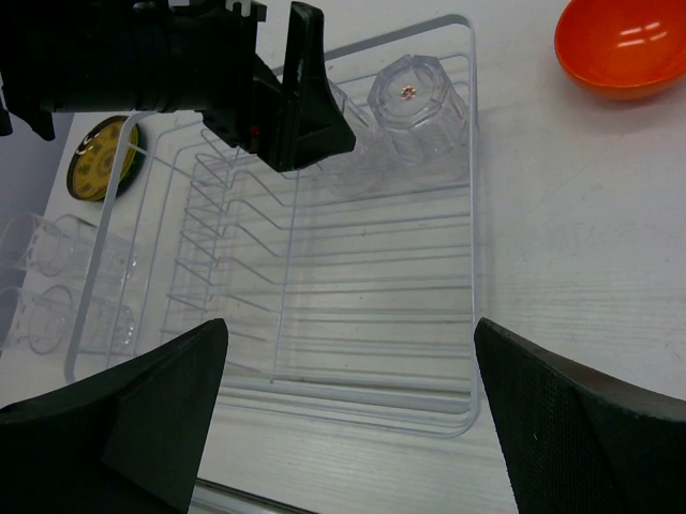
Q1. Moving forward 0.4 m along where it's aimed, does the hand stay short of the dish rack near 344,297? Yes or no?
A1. no

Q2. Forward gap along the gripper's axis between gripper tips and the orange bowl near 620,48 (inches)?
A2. Roughly 11.0 in ahead of the tips.

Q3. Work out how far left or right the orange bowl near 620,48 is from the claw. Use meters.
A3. That's 0.226 m right.

